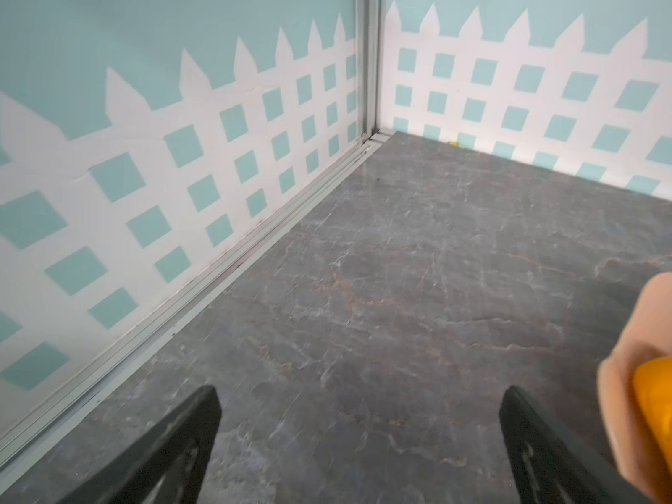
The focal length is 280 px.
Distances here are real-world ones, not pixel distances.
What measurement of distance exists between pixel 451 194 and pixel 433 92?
19.7cm

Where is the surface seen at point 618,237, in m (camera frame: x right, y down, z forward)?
(0.302, -0.015, 0.278)

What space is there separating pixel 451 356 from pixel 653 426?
10.6 centimetres

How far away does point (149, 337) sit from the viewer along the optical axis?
0.944 ft

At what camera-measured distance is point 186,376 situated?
217 mm

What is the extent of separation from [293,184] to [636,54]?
0.445m

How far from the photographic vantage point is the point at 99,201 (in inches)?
9.50

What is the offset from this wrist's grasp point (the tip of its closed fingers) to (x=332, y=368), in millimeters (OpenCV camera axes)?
(-8, 33, 117)

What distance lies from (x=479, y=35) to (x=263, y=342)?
0.447 metres

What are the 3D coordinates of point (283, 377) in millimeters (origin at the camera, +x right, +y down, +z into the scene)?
(-37, 85, 211)

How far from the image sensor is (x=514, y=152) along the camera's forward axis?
0.417 m

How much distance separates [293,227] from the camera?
12.55 inches

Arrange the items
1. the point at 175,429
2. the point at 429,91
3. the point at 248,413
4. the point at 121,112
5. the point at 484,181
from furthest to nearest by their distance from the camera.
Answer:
1. the point at 429,91
2. the point at 484,181
3. the point at 121,112
4. the point at 248,413
5. the point at 175,429

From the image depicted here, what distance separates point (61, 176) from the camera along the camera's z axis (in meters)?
0.217

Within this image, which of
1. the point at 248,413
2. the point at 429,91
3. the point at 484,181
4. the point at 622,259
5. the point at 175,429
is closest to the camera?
the point at 175,429

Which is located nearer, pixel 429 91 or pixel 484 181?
pixel 484 181

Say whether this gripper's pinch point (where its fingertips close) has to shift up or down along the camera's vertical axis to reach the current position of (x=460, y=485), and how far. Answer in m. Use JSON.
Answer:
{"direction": "down", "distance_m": 0.078}

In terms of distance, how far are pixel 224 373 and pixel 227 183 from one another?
0.660ft

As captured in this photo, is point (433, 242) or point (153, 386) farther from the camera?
point (433, 242)

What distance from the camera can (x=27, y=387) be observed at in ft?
0.820

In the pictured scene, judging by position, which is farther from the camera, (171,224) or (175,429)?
(171,224)

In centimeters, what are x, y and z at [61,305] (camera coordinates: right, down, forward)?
(-22.1, 4.0, 24.7)

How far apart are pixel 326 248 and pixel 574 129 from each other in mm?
376

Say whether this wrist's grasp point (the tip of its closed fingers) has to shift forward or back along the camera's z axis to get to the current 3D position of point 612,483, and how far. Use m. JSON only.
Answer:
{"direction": "back", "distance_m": 0.040}

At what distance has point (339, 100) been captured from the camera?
452 millimetres

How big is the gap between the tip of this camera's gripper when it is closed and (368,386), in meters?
0.115

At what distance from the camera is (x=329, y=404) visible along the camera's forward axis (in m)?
0.196
